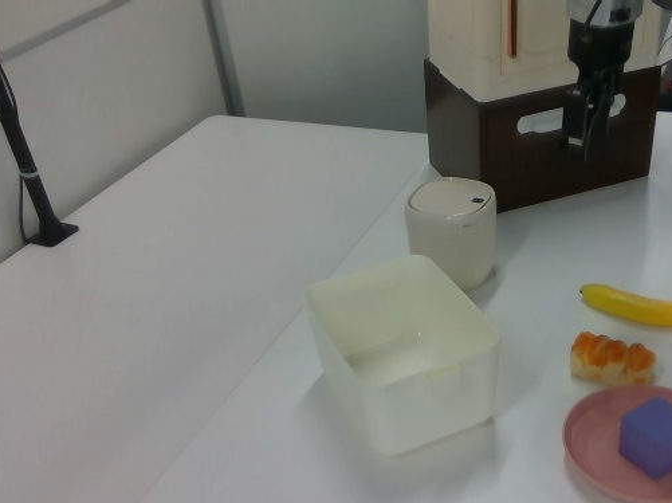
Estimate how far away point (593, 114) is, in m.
1.006
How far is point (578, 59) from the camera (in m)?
0.971
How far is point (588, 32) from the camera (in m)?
0.947
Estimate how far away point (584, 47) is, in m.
0.958
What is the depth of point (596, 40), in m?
0.945
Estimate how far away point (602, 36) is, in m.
0.940
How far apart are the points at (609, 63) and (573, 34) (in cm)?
5.5
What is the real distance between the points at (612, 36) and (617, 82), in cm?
12.8
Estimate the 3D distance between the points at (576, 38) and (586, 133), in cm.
11.6
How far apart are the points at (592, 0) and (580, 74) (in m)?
0.093
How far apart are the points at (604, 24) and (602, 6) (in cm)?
3.0
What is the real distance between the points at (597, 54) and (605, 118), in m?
0.139
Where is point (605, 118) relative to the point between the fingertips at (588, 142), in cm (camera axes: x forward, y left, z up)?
0.3, -2.4, 3.3
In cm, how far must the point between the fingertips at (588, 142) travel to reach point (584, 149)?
4.3
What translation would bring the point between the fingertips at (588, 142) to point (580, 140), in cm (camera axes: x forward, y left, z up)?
-5.1, 2.0, -0.8
